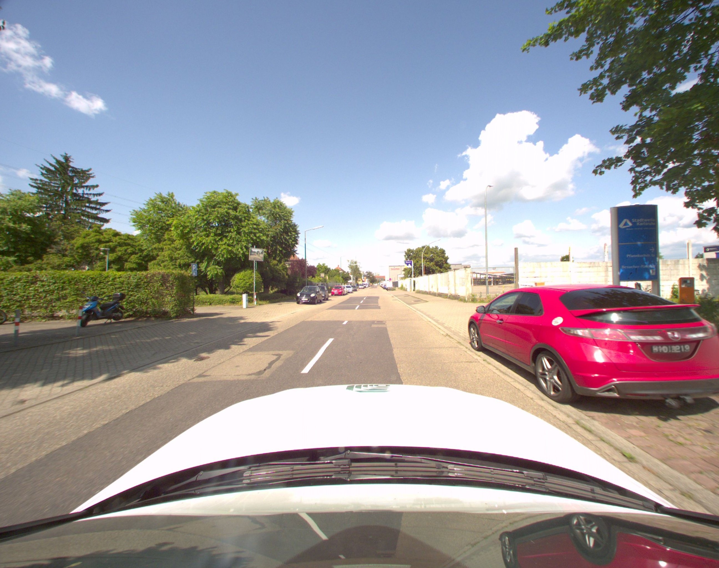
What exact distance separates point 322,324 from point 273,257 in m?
20.2

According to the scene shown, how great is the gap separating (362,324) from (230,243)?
15.5 m

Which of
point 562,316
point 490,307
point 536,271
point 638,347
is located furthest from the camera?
point 536,271

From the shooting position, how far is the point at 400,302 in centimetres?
2186

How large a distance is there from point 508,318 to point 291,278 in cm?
2881

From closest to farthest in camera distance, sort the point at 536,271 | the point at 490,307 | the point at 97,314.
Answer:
1. the point at 490,307
2. the point at 97,314
3. the point at 536,271

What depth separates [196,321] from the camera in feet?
38.5

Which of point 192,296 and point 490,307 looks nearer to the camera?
point 490,307

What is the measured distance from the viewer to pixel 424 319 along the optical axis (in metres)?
11.4

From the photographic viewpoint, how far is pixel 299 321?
11.5 meters

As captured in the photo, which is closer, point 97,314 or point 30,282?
point 97,314

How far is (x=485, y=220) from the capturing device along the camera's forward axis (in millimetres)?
18277

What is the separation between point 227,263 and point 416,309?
15.5 metres

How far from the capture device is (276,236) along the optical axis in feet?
93.2

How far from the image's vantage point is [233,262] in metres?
21.3

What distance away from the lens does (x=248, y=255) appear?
64.0 feet

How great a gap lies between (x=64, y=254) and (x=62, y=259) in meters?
2.34

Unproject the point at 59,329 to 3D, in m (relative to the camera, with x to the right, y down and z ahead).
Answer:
(-11.06, 1.67, 9.74)

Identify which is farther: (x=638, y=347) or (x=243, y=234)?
(x=243, y=234)

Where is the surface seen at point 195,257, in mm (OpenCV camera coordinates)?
(-13800, -1988, 22031)

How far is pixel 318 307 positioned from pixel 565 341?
16.0 m

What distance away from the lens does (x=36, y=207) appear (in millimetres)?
21860

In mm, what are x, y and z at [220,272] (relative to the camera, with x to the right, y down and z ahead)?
(-11066, -771, 20632)
